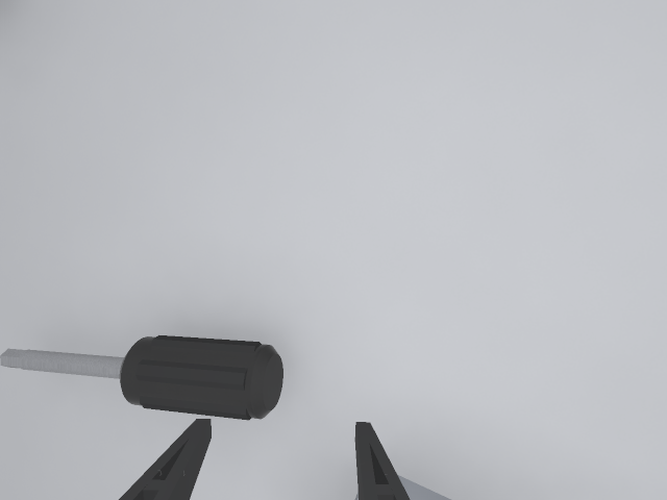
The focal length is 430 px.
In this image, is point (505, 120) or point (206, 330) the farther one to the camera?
point (206, 330)

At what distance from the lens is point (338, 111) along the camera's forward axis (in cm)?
15.3

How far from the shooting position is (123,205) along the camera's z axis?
177mm

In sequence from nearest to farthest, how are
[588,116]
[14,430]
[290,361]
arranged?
[588,116] < [290,361] < [14,430]

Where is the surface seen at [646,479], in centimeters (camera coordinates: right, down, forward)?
(10.0, 7.3, 13.8)

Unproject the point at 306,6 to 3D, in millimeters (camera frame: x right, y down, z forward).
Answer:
(-9, -86, 153)

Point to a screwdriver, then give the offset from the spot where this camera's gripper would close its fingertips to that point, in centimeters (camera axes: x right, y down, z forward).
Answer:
[178, 374], offset (-4.0, -0.1, 4.2)

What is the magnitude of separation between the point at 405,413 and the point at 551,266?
0.071 m

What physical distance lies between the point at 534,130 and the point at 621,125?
25mm

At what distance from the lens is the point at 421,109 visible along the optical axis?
14.6cm

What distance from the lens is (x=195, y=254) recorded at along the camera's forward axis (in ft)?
0.560

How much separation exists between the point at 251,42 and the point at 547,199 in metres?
0.117

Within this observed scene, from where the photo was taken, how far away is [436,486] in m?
0.154

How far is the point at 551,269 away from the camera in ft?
0.458

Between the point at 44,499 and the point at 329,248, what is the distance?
7.09 inches

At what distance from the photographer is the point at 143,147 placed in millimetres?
173

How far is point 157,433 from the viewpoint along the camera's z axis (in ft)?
0.595
